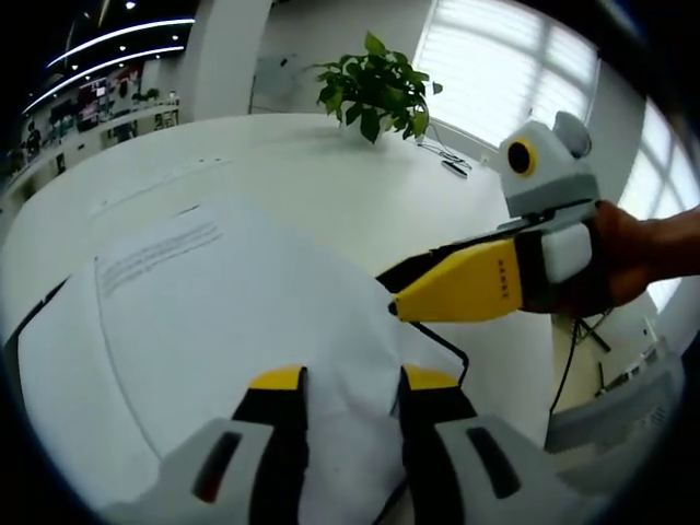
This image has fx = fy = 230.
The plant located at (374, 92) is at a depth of 52 centimetres.
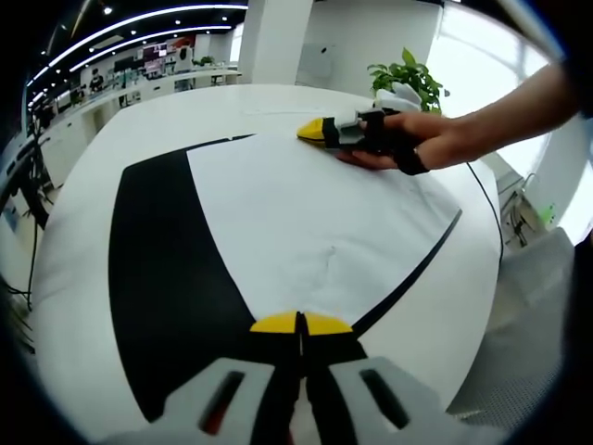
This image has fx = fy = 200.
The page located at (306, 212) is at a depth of 19 centimetres.
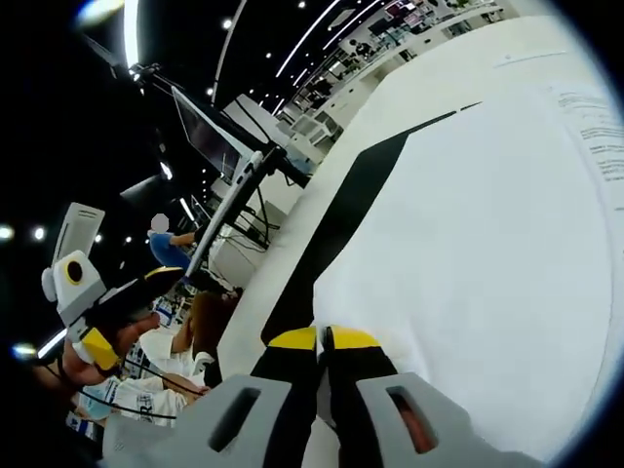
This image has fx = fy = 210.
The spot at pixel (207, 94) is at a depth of 274 centimetres.
